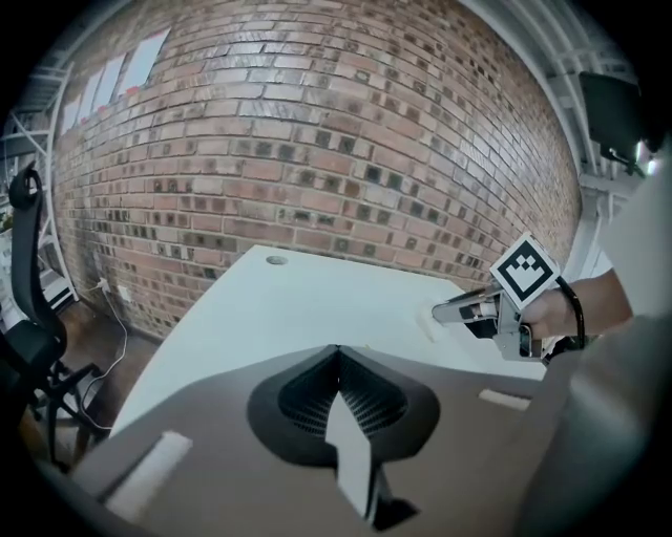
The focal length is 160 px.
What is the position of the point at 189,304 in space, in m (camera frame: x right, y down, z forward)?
(-0.627, 0.158, 0.535)

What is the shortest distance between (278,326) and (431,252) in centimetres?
60.4

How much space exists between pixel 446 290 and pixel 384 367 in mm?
585

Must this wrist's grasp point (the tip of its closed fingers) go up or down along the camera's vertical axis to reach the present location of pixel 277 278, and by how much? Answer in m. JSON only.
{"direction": "up", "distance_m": 0.032}

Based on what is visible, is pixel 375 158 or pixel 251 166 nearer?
pixel 251 166

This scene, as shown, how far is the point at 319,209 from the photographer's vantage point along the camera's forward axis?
45.9cm

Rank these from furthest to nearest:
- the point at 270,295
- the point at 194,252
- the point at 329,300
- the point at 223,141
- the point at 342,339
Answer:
the point at 194,252 → the point at 223,141 → the point at 329,300 → the point at 270,295 → the point at 342,339

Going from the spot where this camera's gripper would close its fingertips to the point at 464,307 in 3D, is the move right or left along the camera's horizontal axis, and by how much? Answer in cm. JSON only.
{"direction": "right", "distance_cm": 18.1}

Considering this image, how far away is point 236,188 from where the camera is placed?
39.7 centimetres

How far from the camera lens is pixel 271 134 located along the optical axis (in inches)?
13.70

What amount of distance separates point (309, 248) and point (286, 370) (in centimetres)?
45.6

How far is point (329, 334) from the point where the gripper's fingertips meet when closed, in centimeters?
12.3

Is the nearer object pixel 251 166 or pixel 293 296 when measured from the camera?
pixel 293 296

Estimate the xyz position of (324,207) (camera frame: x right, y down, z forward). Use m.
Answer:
(-0.029, -0.185, 0.459)

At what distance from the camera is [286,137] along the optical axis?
35.8cm

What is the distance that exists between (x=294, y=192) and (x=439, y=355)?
1.697 feet

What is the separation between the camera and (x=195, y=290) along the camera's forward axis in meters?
0.513

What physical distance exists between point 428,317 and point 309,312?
0.695 feet

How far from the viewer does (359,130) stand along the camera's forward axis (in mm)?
370

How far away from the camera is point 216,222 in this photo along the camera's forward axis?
42.8 centimetres

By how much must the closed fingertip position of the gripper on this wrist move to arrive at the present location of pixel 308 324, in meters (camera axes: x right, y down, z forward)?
(-0.048, 0.033, 0.121)

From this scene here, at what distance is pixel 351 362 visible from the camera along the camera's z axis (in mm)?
88

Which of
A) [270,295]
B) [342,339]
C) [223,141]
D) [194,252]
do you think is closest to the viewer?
[342,339]

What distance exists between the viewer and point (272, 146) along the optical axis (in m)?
0.363

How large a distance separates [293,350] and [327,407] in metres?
0.106

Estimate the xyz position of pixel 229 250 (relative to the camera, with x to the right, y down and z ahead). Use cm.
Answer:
(-35.1, -6.1, 47.1)

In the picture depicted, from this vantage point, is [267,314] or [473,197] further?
[473,197]
